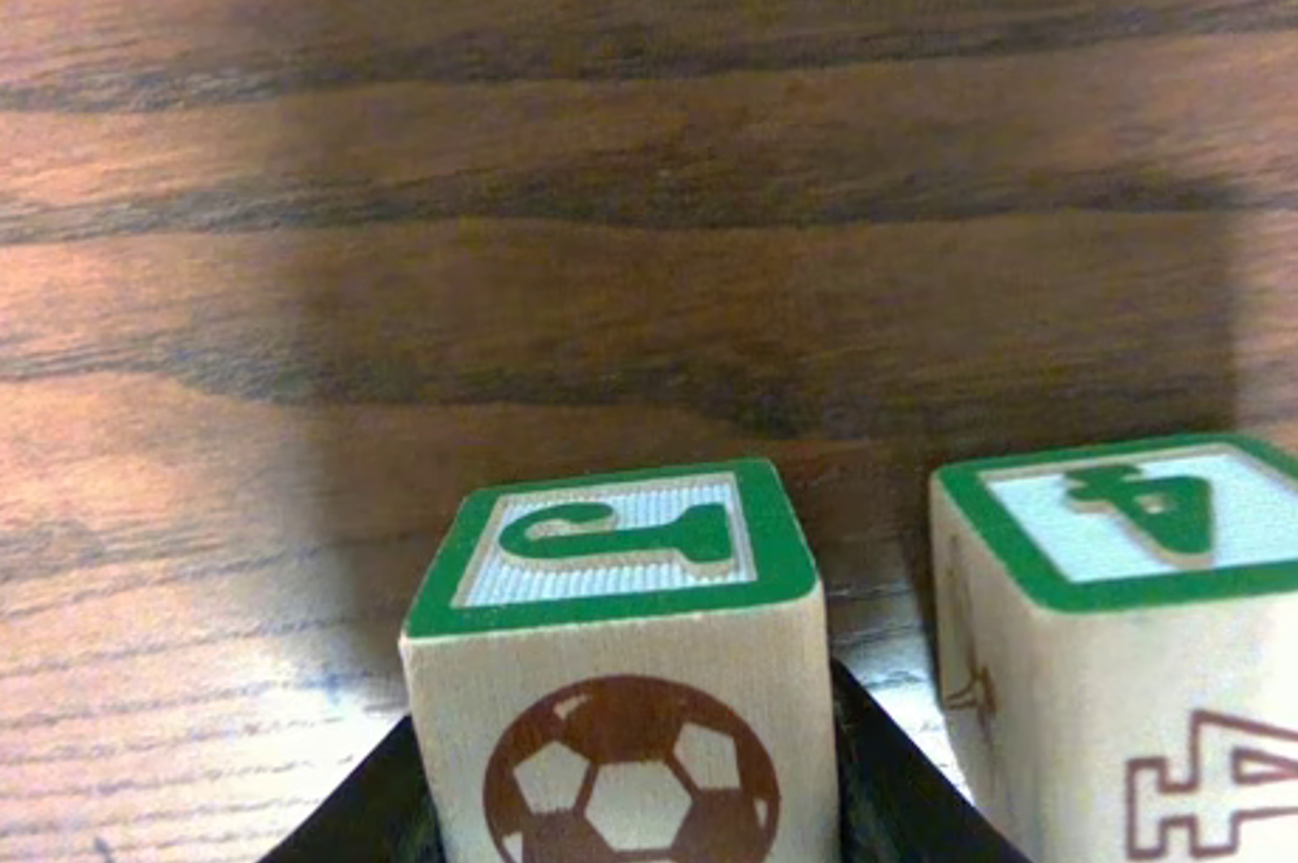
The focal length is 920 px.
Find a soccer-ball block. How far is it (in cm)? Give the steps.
Pixel: (616, 621)
Opposite edges: (416, 720), (826, 686)
Size in the image = sqrt((826 - 416)^2 + (720 - 686)^2) = 411 px
True size ≈ 3.0 cm
Distance from the camera = focal length * true size / size in the image = 920 * 3.0 / 411 = 6.7 cm
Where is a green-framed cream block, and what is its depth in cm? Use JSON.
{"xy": [1217, 627], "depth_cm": 5.9}
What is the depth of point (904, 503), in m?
0.09
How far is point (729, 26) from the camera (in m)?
0.08
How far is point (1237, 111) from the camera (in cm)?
7.8
